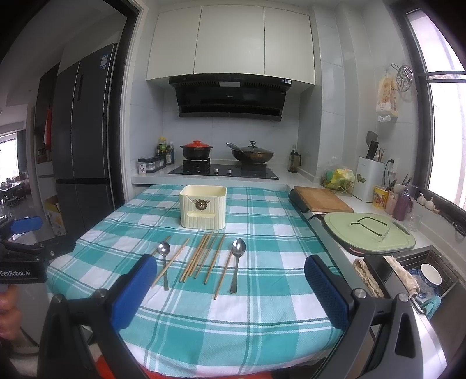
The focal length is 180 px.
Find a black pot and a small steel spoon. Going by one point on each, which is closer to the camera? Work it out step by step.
Black pot: at (196, 150), depth: about 123.8 cm
Small steel spoon: at (238, 246), depth: about 50.4 cm
Depths: 50.4 < 123.8
Closer: small steel spoon
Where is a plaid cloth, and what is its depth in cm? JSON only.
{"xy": [274, 324], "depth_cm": 27.9}
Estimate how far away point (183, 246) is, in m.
0.513
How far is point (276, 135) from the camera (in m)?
1.487
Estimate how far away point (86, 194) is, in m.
1.082
